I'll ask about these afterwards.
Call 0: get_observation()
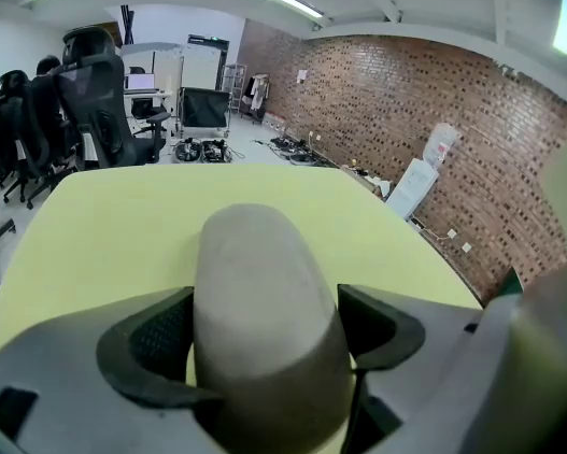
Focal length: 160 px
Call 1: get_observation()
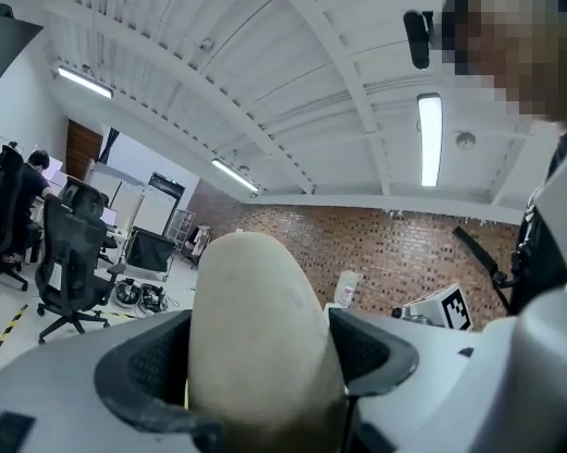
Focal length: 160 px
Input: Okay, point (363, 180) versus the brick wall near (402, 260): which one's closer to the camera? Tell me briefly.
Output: The brick wall near (402, 260) is nearer the lens.
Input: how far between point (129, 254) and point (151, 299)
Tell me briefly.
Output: Around 101.7 cm, point to point.
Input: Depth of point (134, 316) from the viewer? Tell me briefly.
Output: Its depth is about 117.6 cm.
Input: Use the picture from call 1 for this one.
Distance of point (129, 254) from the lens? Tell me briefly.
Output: Approximately 193.2 cm.
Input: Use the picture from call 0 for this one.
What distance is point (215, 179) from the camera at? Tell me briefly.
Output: Maybe 23.1 cm.
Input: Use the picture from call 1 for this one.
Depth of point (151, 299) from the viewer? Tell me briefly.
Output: Its depth is about 154.7 cm.
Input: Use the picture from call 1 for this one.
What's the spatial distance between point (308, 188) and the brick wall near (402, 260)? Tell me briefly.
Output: Roughly 217.3 cm in a straight line.
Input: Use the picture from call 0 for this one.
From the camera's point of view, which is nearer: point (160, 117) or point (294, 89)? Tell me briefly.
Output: Pretty sure it's point (160, 117).
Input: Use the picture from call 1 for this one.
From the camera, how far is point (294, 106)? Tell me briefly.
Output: 176.6 cm, roughly.
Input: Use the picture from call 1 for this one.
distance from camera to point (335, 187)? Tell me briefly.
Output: It's about 323.3 cm away.
